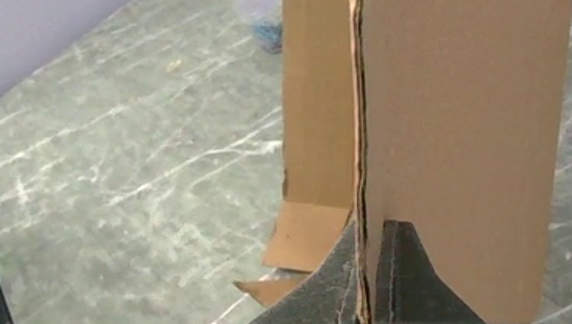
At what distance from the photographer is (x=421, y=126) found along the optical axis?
0.482 feet

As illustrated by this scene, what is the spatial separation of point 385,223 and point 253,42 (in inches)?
24.02

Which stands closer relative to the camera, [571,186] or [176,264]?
[571,186]

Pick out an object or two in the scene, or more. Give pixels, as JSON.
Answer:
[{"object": "cardboard", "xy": [462, 16]}]

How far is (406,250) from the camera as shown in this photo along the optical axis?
117mm

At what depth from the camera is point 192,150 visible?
2.176 ft

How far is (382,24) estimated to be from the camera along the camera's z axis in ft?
0.41

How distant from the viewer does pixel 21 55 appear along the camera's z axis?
0.91 m

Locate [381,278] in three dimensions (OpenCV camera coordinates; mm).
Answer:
(15, 18, 104)

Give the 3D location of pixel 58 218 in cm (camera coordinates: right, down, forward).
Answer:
(-21.0, 5.3, 68.9)

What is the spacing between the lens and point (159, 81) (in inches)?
29.83

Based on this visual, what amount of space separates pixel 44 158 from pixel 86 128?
52mm

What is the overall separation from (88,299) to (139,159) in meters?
0.15

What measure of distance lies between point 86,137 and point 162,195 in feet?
0.52

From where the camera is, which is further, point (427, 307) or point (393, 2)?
point (393, 2)

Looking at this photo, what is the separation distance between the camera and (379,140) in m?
0.13

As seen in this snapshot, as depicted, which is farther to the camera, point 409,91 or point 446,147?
point 446,147

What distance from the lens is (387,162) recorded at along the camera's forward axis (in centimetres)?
13.3
